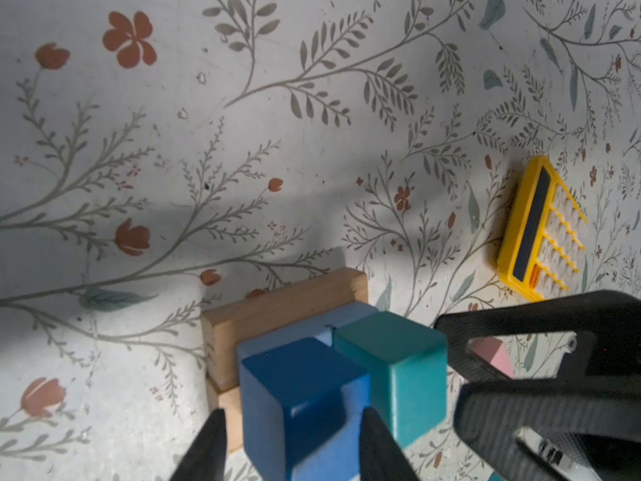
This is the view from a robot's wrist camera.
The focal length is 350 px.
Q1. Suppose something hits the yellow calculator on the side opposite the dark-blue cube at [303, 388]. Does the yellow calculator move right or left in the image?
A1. Left.

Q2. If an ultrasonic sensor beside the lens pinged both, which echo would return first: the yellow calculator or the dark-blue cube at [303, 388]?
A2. The dark-blue cube.

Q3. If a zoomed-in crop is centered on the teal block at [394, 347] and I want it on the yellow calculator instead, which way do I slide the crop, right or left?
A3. Right.

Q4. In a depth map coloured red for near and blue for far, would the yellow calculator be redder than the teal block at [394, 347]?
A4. No.

